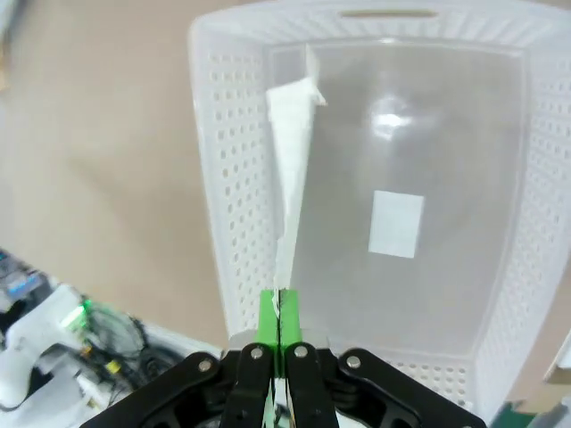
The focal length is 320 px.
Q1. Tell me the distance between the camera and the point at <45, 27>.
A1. The camera's distance to the point at <45, 27> comes out to 0.297 m.

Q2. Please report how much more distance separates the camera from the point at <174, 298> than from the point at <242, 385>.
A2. The depth of the point at <174, 298> minus the depth of the point at <242, 385> comes out to 0.283 m.

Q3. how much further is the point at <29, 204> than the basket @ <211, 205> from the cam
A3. The front-to-back separation from the basket @ <211, 205> back to the point at <29, 204> is 0.252 m.

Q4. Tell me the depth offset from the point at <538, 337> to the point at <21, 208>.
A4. The camera's distance to the point at <21, 208> is greater than its distance to the point at <538, 337> by 0.259 m.

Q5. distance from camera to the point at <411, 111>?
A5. In camera coordinates, the point at <411, 111> has a depth of 0.197 m.

